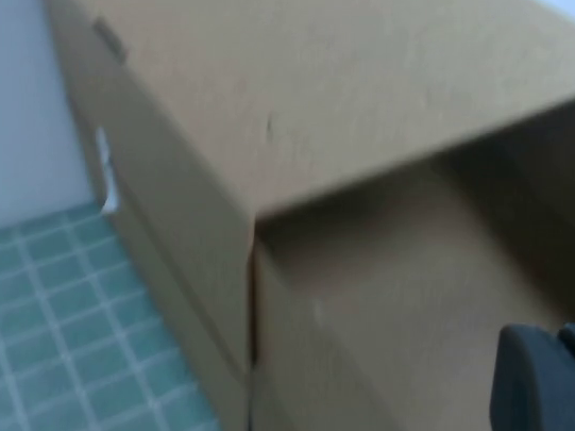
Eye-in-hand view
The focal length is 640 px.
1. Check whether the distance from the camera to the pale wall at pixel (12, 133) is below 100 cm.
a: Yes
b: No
a
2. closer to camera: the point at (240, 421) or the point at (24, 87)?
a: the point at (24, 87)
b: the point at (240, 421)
b
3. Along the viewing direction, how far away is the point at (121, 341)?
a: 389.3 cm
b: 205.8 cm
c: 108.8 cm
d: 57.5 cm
d
